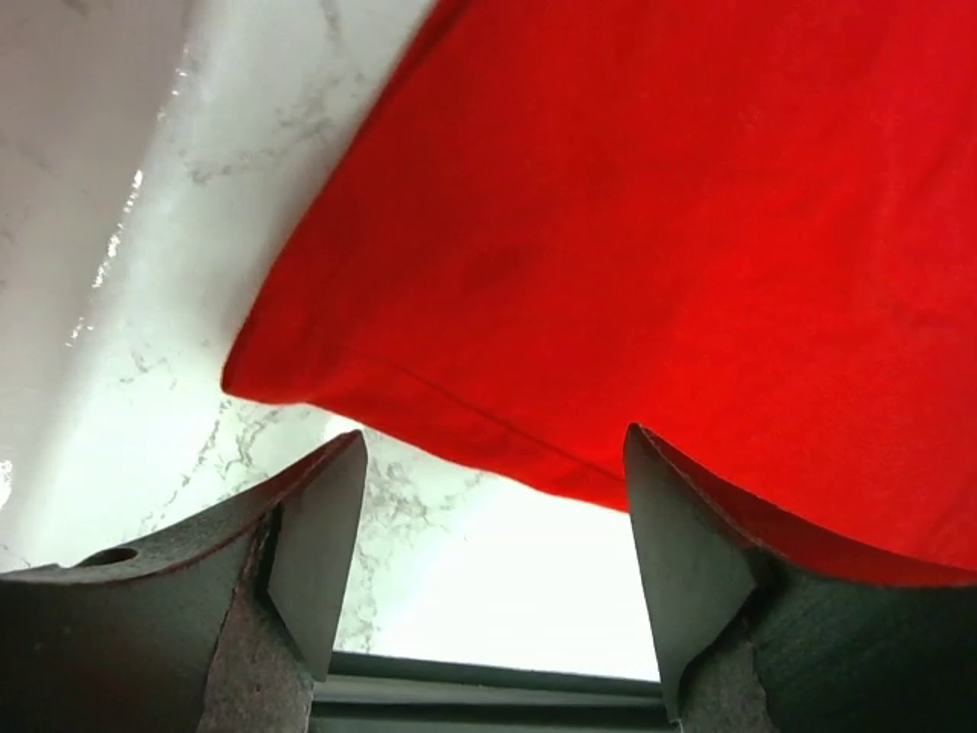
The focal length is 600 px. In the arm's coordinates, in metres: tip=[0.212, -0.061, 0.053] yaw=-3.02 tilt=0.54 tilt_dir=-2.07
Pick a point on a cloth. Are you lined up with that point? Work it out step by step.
Cloth: at (687, 220)
Spot straight below the gripper: (444, 368)
Error right in the picture ≈ 0.082 m
Error up in the picture ≈ 0.040 m
Picture right, in the arm's axes = (cos(yaw), sin(yaw)) = (cos(-3.02), sin(-3.02)) = (-0.993, -0.121)
Picture up, in the arm's axes = (-sin(yaw), cos(yaw)) = (0.121, -0.993)
Move = error right × picture right + error up × picture up = 0.082 × (-0.993, -0.121) + 0.040 × (0.121, -0.993) = (-0.077, -0.050) m
New position = tip + move = (0.212, -0.061) + (-0.077, -0.050) = (0.135, -0.111) m
Length of the move = √((-0.077)² + (-0.050)²) = 0.092 m
Lined up (within 0.02 m)? 0.092 ≥ 0.02, so no
